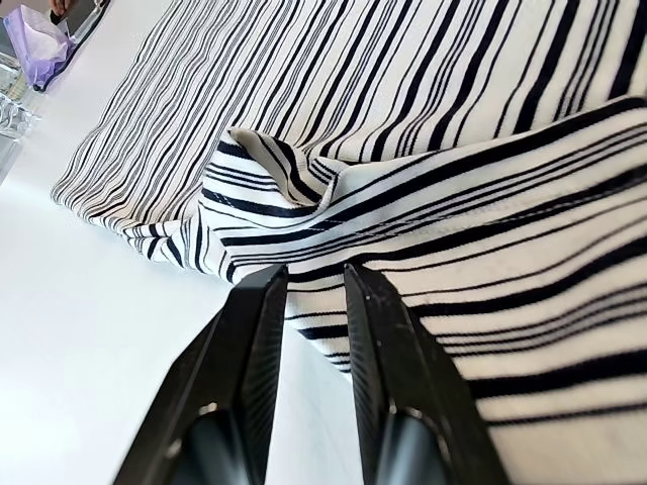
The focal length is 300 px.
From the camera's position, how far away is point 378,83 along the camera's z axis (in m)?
0.141

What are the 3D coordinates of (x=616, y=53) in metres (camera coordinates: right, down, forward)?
(0.086, -0.061, 0.088)

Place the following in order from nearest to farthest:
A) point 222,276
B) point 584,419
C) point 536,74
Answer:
point 584,419 → point 536,74 → point 222,276

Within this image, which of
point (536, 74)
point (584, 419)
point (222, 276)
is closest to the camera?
point (584, 419)

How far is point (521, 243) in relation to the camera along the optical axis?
0.275 ft

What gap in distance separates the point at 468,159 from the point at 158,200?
0.632ft

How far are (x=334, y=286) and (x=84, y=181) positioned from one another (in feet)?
0.982

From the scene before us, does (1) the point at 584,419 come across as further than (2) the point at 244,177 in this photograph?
No

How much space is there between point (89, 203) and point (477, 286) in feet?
0.987

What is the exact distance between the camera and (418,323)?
7.1 centimetres

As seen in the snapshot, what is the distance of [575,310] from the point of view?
0.076 m

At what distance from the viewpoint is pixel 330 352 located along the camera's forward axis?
10.6 centimetres

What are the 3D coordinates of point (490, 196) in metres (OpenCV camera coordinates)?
(0.048, -0.019, 0.090)

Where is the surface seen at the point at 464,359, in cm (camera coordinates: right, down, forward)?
(3.6, 2.6, 7.9)

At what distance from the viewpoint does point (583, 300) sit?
76mm

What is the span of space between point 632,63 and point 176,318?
0.201 meters

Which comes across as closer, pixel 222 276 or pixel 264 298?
pixel 264 298

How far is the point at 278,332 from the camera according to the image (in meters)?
0.085

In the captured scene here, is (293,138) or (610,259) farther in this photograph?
(293,138)

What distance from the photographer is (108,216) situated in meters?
0.226

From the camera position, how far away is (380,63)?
14.5cm

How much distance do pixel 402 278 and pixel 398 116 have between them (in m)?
0.072
